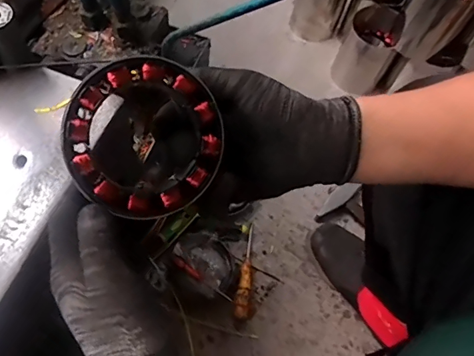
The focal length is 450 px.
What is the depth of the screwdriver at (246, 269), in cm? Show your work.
Opposite edges: (249, 224), (244, 321)
True size across the line of sight ≈ 18.7 cm
Size in pixels = √((249 - 244)² + (321 - 224)²) = 97 px
Distance from the camera = focal length × true size / size in pixels = 450 × 18.7 / 97 = 86.8 cm
